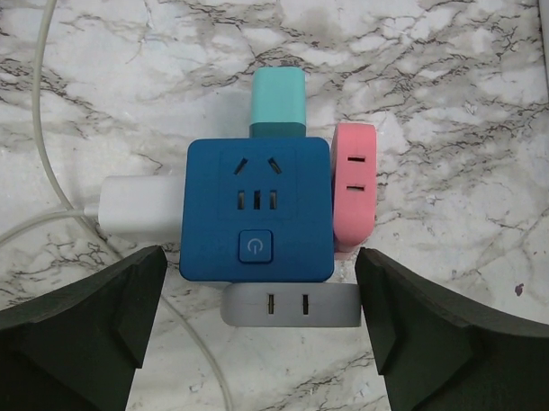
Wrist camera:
1. Answer this for the image: point <482, 326> closer to the camera than point <229, 386>? Answer yes or no.
Yes
2. Which is further off, point <349, 203> or point <424, 199>?
Point <424, 199>
3. Taking depth into account, what's the distance between point <229, 386> and point <262, 294>?
About 4.6 in
4. Point <268, 361> and point <482, 326>: distance?
About 6.9 in
5. From the camera, how far is point <262, 294>?
About 5.3 in
